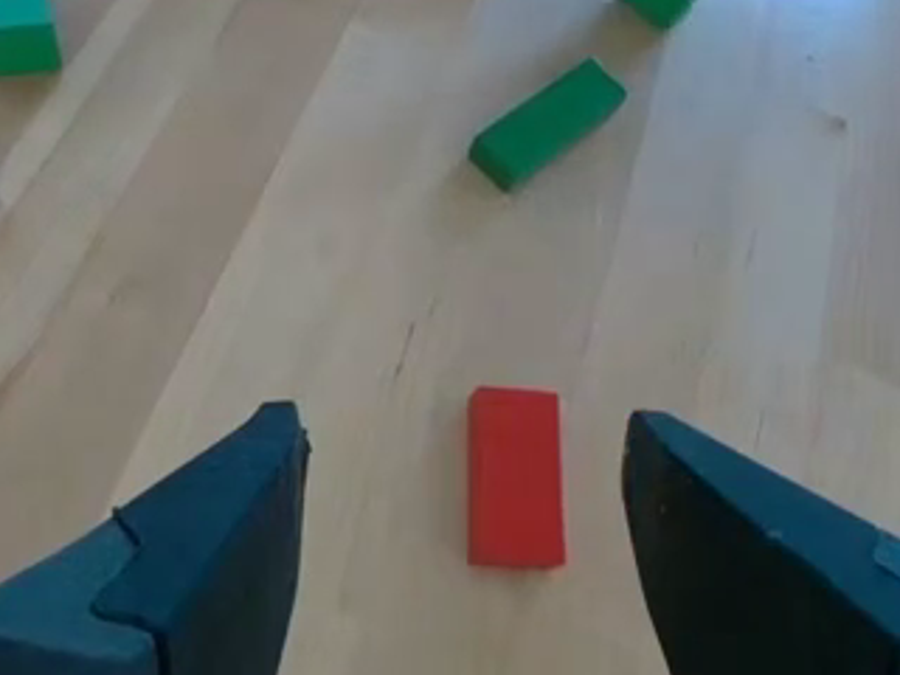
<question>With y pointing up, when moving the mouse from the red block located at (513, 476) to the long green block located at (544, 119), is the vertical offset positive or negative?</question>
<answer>Positive.</answer>
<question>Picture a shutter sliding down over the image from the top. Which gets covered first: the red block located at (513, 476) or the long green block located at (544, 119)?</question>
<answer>The long green block.</answer>
